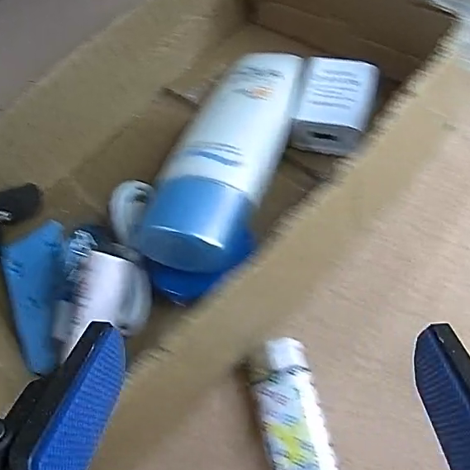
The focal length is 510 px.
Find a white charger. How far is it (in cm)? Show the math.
Location: (336, 102)
Endpoints: (299, 97), (371, 115)
Apparent size = sqrt((371 - 299)**2 + (115 - 97)**2) = 74 px
Physical size ~ 3.6 cm
Distance from the camera = focal length * physical size / apparent size = 510 * 3.6 / 74 = 24.8 cm
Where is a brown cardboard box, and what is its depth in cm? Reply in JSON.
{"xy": [102, 121], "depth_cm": 29.3}
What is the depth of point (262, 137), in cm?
22.9
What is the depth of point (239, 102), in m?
0.246
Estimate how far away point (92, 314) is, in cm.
19.9
